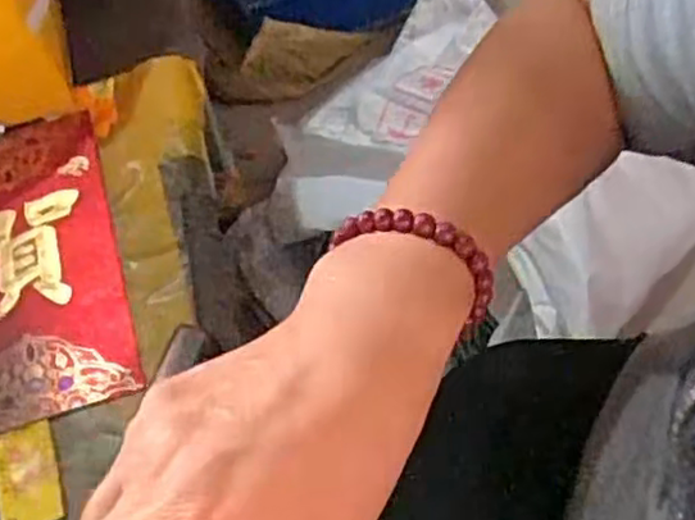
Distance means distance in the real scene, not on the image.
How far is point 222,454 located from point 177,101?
24.3cm

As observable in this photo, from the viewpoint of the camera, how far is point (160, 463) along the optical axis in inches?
9.83

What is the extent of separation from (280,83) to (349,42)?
11.8cm

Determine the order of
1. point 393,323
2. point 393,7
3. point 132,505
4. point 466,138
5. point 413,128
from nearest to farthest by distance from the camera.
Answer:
1. point 132,505
2. point 393,323
3. point 466,138
4. point 413,128
5. point 393,7

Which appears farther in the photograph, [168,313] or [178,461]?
[168,313]

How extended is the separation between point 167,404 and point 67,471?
0.09m

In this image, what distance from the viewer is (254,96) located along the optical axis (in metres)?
1.22

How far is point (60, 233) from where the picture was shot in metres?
0.40

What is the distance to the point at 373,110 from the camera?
42.68 inches

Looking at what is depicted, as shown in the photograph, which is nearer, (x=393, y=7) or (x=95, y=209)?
(x=95, y=209)

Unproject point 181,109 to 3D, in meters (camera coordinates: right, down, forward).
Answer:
(-0.085, -0.077, 0.434)

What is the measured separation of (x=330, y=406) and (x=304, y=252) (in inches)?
25.66

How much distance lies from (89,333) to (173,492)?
0.14 metres

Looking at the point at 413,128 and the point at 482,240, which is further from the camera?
the point at 413,128

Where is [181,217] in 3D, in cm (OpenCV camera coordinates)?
(-7.8, -2.0, 39.4)

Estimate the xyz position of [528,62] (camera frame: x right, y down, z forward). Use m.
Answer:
(0.074, -0.080, 0.339)

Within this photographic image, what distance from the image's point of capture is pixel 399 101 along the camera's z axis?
1067 mm

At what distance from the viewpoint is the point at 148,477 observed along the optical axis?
0.816 ft

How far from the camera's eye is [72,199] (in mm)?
405

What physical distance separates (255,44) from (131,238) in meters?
0.84

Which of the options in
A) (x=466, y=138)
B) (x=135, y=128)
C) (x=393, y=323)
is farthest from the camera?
(x=135, y=128)

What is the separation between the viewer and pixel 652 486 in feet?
1.28

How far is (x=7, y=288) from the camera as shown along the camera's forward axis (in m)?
0.38
